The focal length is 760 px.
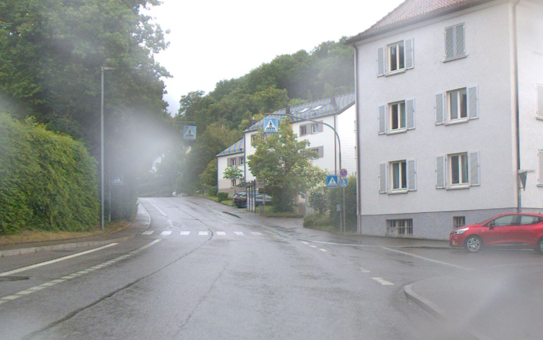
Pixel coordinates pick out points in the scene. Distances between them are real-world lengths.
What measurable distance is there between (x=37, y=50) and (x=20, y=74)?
143 centimetres

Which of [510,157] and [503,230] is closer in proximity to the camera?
[503,230]

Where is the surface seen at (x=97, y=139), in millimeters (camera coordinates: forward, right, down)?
(41012, -9150, -1501)

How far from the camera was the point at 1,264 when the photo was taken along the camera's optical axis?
752 inches

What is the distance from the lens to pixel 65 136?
3877cm

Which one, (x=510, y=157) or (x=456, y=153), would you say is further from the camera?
(x=456, y=153)

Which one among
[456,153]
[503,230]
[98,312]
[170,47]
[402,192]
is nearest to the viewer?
[98,312]

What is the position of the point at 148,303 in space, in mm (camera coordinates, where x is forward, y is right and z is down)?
(11824, -1890, 1963)

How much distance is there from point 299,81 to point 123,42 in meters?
9.24

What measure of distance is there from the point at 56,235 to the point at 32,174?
2.67m

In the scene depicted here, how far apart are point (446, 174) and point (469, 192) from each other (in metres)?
1.49

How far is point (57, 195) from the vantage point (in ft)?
103

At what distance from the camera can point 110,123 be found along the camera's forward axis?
1629 inches

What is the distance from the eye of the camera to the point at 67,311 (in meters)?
10.9

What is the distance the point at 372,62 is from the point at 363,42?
47.5 inches

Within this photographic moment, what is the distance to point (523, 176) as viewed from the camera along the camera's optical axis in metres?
30.5

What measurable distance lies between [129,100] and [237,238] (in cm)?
1010

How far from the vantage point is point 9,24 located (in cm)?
4104

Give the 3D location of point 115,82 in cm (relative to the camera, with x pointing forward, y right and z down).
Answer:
(4070, -810, -436)

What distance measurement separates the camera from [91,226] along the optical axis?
36.0 metres

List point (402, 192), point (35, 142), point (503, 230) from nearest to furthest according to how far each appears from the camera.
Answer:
1. point (503, 230)
2. point (35, 142)
3. point (402, 192)

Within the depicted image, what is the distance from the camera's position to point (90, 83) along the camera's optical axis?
39.6 meters

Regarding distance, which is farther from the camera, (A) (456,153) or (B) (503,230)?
(A) (456,153)
